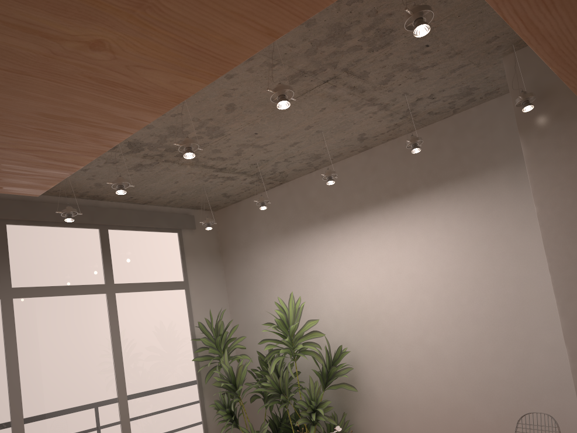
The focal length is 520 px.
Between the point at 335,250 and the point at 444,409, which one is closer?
the point at 444,409

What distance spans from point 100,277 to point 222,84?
2772 mm

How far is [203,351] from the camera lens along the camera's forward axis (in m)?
6.02

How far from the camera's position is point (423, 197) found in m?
4.87

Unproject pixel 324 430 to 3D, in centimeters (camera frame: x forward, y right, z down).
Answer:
(506, 37, 217)

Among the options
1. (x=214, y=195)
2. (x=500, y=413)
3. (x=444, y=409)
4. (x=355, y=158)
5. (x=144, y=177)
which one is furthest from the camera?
(x=214, y=195)

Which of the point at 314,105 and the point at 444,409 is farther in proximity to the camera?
the point at 444,409

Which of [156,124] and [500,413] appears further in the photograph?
[500,413]

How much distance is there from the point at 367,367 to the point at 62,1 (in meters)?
4.53

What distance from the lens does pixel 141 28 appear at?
4.88ft

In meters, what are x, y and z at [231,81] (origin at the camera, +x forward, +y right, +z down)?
(3.50, -0.37, -0.88)

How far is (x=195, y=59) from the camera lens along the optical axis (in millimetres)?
1683

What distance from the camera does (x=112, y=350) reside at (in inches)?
204

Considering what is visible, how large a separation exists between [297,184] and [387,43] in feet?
8.82

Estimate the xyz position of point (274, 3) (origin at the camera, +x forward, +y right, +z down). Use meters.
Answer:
(1.48, -0.04, -0.58)

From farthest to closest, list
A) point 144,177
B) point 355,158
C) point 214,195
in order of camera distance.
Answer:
point 214,195, point 355,158, point 144,177

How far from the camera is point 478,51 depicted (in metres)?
3.64

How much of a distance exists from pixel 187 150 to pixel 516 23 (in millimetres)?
1995

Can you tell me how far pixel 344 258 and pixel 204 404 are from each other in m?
2.37

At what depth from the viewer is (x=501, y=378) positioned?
14.0 ft

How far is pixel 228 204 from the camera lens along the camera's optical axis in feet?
21.4

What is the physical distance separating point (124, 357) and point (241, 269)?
70.7 inches

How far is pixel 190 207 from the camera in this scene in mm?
6394
